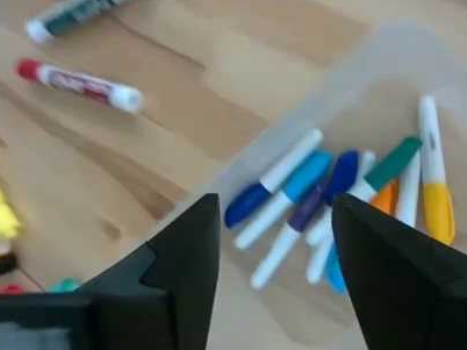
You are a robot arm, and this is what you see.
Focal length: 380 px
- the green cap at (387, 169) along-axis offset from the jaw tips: 10.7 cm
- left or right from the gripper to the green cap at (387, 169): Right
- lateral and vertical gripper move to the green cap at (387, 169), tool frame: 7.1 cm right, then 3.3 cm down
